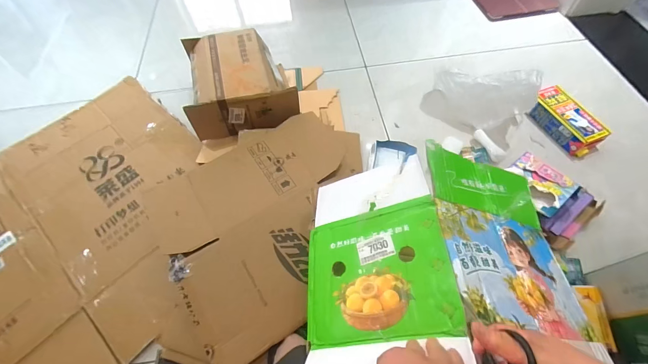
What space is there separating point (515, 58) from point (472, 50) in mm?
145

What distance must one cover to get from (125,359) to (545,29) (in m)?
1.615

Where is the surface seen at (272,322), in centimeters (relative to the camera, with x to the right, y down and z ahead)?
(-9.9, 27.1, 57.5)

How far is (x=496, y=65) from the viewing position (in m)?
1.052

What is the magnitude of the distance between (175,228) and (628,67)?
159.5cm

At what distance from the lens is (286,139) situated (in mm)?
769

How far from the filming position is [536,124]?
855 mm

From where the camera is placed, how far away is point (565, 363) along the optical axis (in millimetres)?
249

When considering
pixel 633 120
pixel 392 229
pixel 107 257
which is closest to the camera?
pixel 392 229

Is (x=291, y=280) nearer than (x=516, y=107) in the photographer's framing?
Yes

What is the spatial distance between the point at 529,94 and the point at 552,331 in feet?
1.839

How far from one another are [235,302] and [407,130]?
63.7cm

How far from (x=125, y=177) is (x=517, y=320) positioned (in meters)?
0.897

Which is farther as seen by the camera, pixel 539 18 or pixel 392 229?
pixel 539 18

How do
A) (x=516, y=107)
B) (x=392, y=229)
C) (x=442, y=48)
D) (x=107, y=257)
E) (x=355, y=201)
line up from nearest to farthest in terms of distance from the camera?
(x=392, y=229)
(x=355, y=201)
(x=107, y=257)
(x=516, y=107)
(x=442, y=48)

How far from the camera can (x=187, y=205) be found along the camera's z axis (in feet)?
2.222

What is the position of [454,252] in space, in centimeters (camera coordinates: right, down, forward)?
(17.9, 9.7, 40.9)

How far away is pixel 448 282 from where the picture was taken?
0.390m

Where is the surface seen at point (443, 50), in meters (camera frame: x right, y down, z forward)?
(0.437, -0.484, 1.096)

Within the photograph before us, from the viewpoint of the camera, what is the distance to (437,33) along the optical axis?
1.132 m

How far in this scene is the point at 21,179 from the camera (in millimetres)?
802

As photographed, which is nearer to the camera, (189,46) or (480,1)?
(189,46)

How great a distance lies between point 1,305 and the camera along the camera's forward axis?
633 mm
